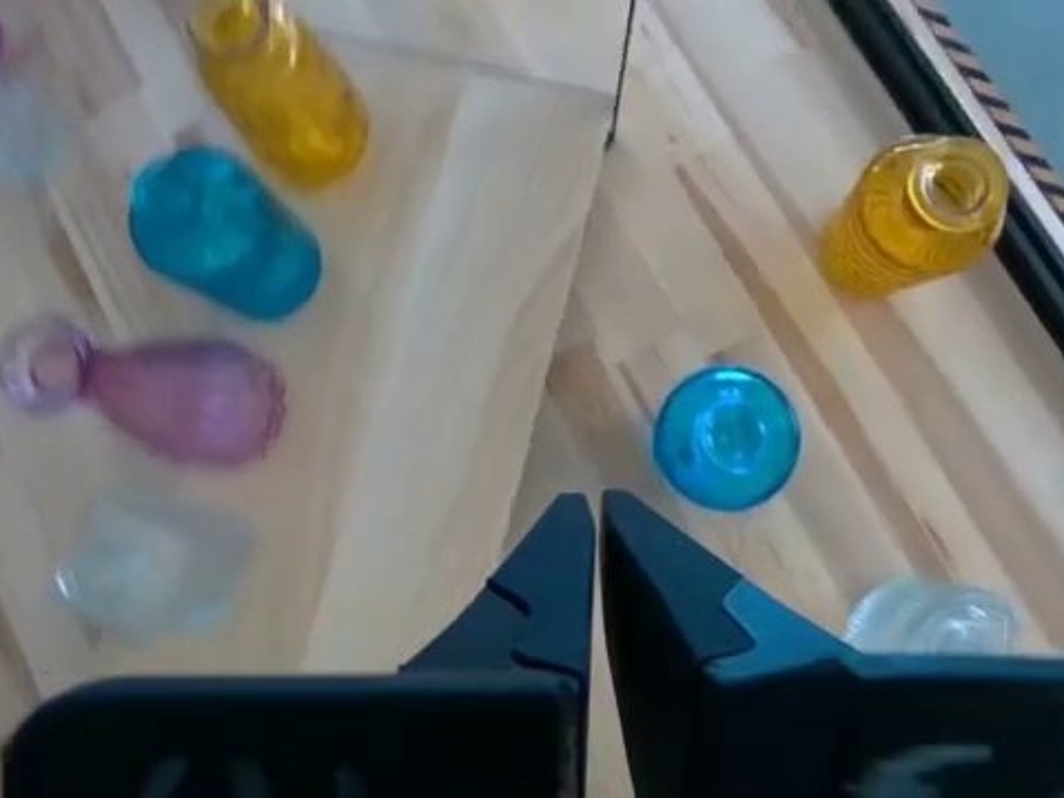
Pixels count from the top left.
A vertical line sweeps across the photo from left to right. Which does it reach last, the yellow vase at (916, 224) or the pink vase at (187, 391)?
A) the pink vase
B) the yellow vase
B
Suppose the wrist-camera picture is spun 180 degrees. Of the yellow vase at (916, 224) or the pink vase at (187, 391), which ends up closer to the image's bottom?
A) the yellow vase
B) the pink vase
A
If someone pokes the right side of the pink vase at (187, 391) from the camera's perspective, does it slide closer or farther with respect to the yellow vase at (916, 224)?
A) farther
B) closer
A
